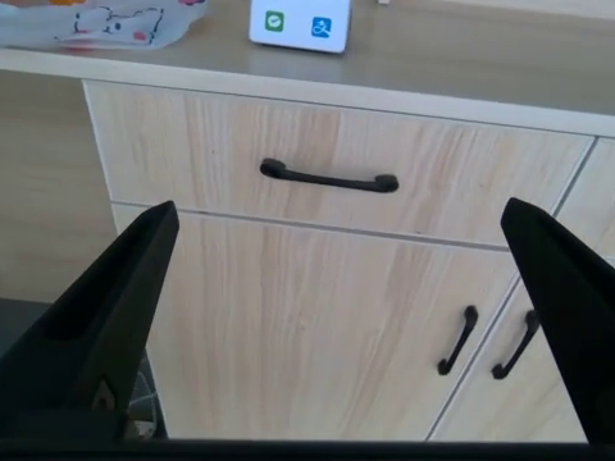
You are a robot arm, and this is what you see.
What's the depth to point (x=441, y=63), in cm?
roughly 41.4 cm
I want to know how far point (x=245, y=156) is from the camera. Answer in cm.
roughly 39.5 cm
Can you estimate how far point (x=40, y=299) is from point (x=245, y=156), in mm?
roughly 1151 mm
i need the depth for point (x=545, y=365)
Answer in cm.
roughly 55.8 cm
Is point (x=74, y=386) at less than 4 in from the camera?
yes
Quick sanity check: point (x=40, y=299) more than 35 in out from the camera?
yes
